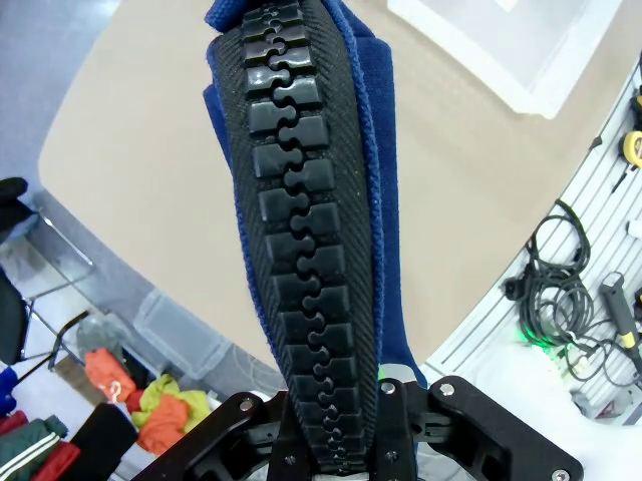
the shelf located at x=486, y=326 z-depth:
57 centimeters
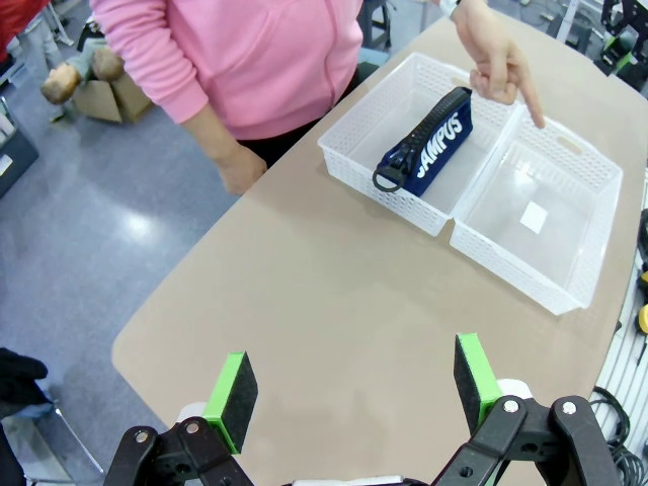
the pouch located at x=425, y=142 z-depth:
49 centimeters
